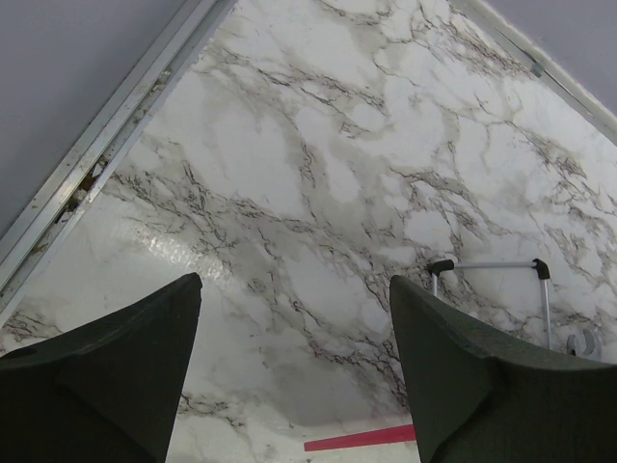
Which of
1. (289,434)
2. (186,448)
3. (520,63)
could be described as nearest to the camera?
(186,448)

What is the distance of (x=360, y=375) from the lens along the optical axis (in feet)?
1.082

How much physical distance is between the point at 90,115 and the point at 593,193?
1.804 feet

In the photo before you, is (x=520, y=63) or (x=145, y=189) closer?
(x=145, y=189)

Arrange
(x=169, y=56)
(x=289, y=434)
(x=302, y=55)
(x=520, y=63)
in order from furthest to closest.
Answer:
(x=520, y=63), (x=302, y=55), (x=169, y=56), (x=289, y=434)

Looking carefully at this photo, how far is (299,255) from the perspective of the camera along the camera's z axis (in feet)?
1.064

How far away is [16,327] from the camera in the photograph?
25.2 centimetres

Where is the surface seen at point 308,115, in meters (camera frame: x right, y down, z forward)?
(-0.002, -0.110, 0.342)

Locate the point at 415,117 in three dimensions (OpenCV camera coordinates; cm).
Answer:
(10.5, -12.1, 38.2)

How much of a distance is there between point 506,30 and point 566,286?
0.310 metres

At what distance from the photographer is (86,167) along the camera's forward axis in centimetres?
29.5

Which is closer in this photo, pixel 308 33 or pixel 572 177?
pixel 308 33

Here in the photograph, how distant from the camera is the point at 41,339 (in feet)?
0.838

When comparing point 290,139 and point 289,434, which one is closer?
point 289,434

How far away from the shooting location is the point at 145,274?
28.2 cm

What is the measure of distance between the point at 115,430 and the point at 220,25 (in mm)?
332

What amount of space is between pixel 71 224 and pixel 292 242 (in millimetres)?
167

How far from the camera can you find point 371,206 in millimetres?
353

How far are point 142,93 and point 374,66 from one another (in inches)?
8.60

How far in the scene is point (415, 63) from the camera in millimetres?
391

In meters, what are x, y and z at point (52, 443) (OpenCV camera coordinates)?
(-0.046, 0.037, 0.067)

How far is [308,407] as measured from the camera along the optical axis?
31.2 cm

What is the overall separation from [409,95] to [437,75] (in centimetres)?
4.7
